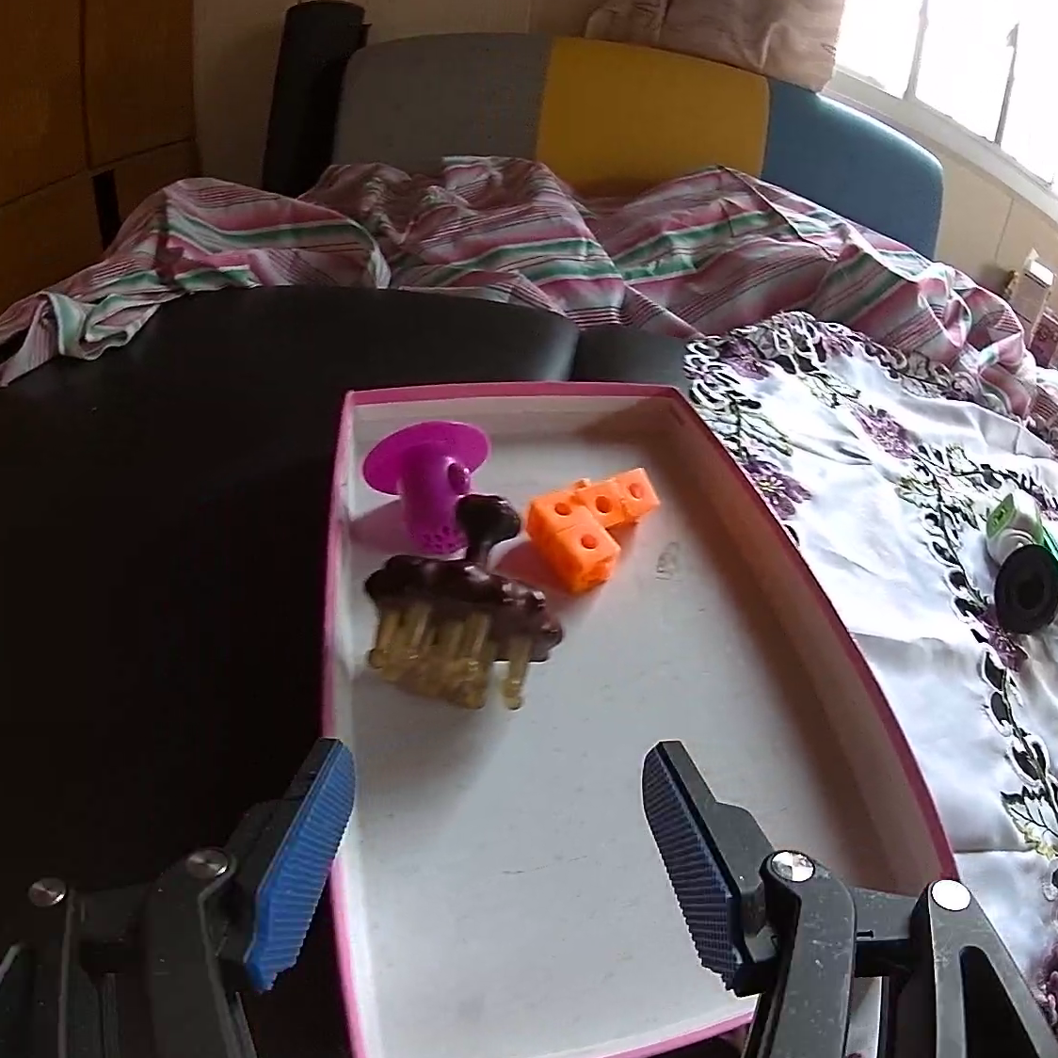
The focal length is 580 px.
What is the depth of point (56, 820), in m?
0.160
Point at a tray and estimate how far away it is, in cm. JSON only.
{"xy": [513, 939], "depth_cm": 14.9}
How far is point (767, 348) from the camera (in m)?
0.440
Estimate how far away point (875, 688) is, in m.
0.179
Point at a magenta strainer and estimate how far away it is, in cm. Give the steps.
Location: (424, 463)
Edge pixels: (407, 531), (435, 420)
Apparent span = √((435 − 407)² + (531 − 420)²) = 114 px
True span ≈ 4.8 cm
Distance = focal length × true span / apparent span = 580 × 4.8 / 114 = 24.4 cm
